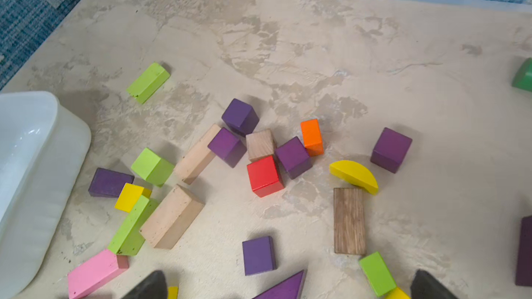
Consider two statements: the purple brick near column 240, row 118 is to the right of the purple cube near column 393, row 144, and the purple brick near column 240, row 118 is to the left of the purple cube near column 393, row 144. Which statement fails, the first claim or the second claim?
the first claim
Does nudging the purple brick near column 240, row 118 on its left side, as the camera sees it, move it farther or closer, relative to the purple cube near column 393, row 144?
closer
